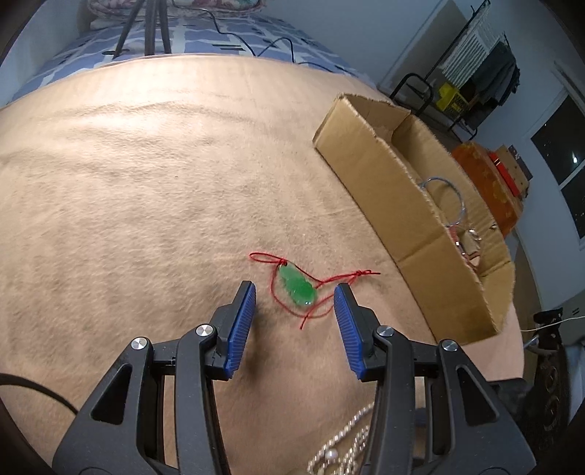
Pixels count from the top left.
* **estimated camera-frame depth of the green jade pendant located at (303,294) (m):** 0.141
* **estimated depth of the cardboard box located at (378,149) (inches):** 6.1
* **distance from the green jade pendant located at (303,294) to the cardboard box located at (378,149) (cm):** 11.9
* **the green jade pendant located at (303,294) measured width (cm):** 1.5
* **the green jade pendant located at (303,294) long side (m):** 0.033
